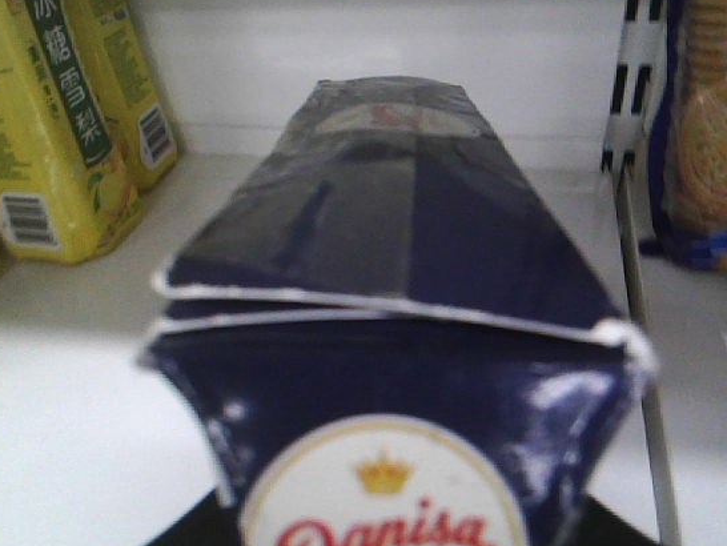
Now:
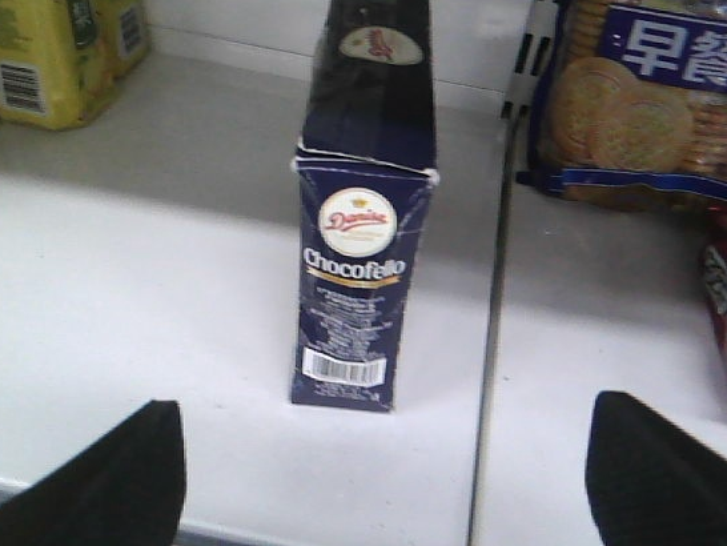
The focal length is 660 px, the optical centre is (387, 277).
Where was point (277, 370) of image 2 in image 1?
out of view
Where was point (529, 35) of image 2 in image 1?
[623, 66]
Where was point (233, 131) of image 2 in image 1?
hidden
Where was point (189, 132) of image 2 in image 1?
hidden
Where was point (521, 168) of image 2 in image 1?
[644, 235]
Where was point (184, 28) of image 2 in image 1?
[217, 123]
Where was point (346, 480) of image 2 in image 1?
out of view
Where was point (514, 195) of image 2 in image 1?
[642, 273]
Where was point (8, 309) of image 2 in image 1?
out of view
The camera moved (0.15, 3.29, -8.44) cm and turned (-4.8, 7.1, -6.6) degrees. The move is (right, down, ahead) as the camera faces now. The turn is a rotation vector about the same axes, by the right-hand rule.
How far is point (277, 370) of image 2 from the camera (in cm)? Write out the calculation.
In image 1: out of view, so can't triangulate
Estimated depth ≈ 28.1 cm
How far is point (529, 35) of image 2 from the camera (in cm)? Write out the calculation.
In image 1: (623, 66)
Lens distortion: small
Corrected for the turn = (623, 66) rotated by (4.8, -7.1, 6.6) degrees = (565, 37)
Shift in x = 565 - 529 = 36 px
Pixels from centre = 565 - 387 = 178 px
Depth = (focal length × move right - pixels from centre × move ahead) / shift = (660 × 0.15 - 178 × (-8.44)) / 36 = (99 - (-1502.32)) / 36 = 1601.32 / 36 = 44.5 cm
